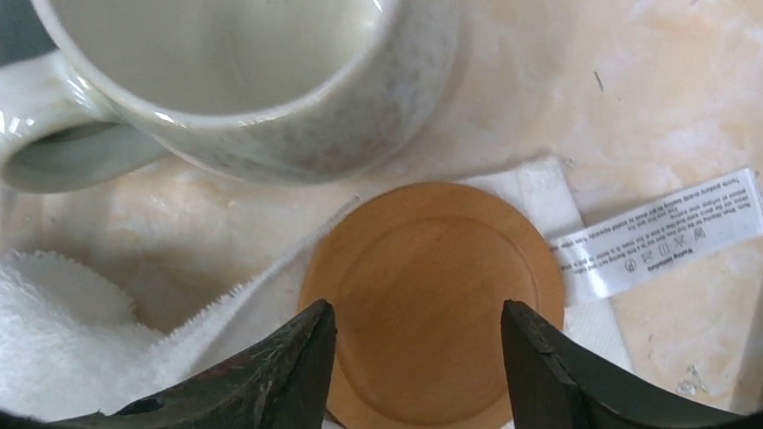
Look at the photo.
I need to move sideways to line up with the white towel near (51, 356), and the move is ten centimetres left.
